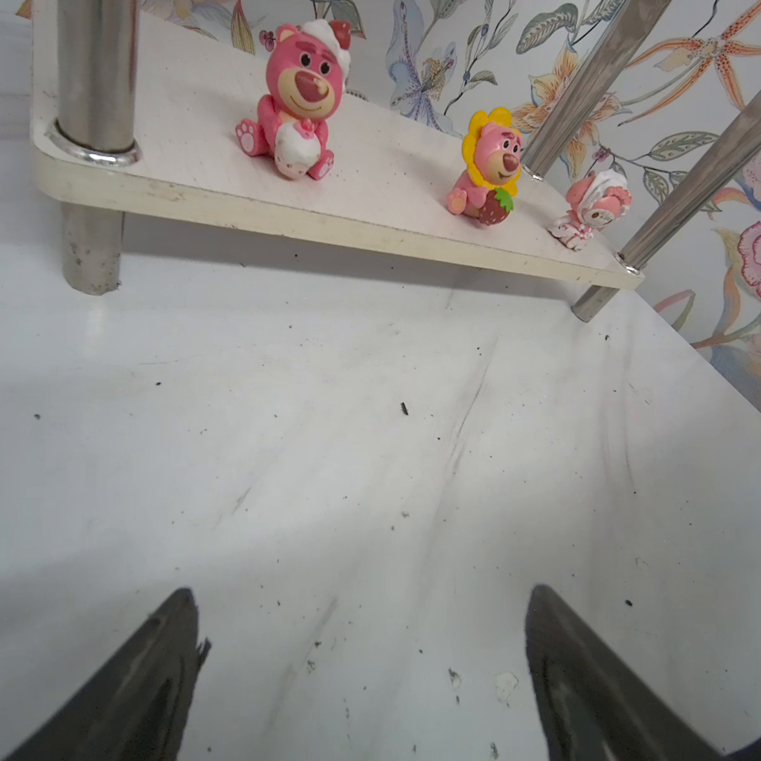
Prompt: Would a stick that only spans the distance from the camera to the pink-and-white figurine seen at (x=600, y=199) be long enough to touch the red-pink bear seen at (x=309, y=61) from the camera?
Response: yes

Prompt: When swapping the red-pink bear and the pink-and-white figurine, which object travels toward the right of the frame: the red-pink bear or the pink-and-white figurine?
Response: the red-pink bear

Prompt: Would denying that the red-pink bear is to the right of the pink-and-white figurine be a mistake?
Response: no

